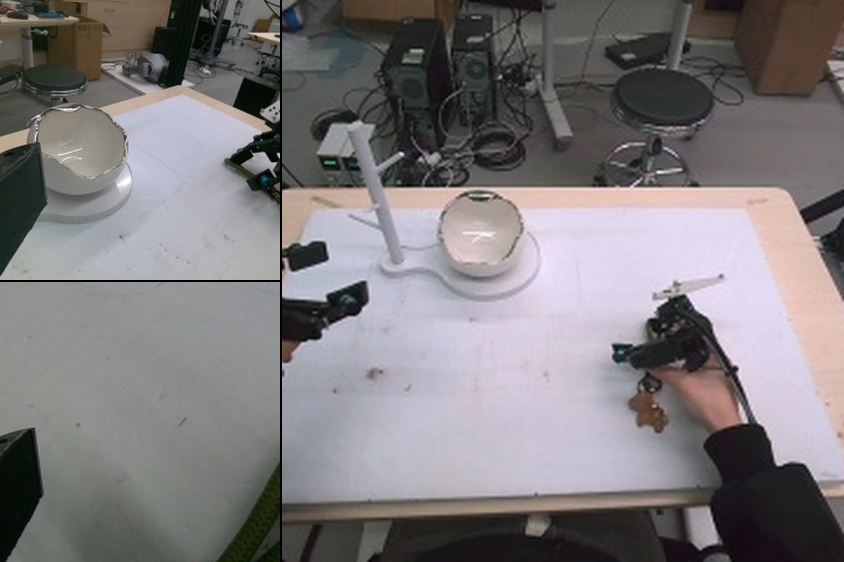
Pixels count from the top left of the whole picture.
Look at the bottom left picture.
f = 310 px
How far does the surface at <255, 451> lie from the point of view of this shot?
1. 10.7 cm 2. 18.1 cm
1. 10.7 cm
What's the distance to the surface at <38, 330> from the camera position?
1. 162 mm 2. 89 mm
1. 162 mm
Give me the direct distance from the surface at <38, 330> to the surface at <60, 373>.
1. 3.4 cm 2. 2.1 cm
1. 3.4 cm
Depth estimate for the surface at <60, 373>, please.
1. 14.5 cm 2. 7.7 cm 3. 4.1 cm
1. 14.5 cm
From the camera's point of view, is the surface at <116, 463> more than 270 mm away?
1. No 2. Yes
1. No
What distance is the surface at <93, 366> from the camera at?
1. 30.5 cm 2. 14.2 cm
2. 14.2 cm
